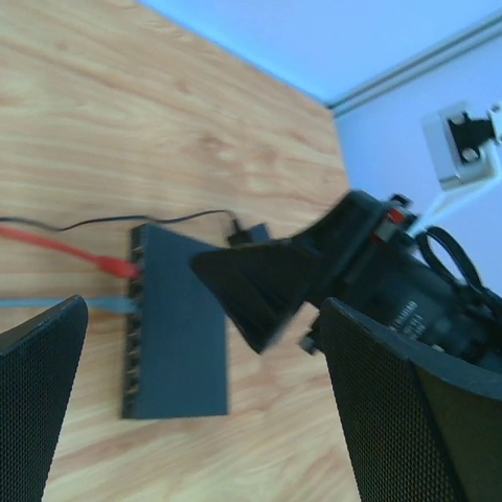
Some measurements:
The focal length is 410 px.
- I need the distance between the fingertips and the red plug located at 122,268. Answer in cm.
- Roughly 19.2 centimetres.
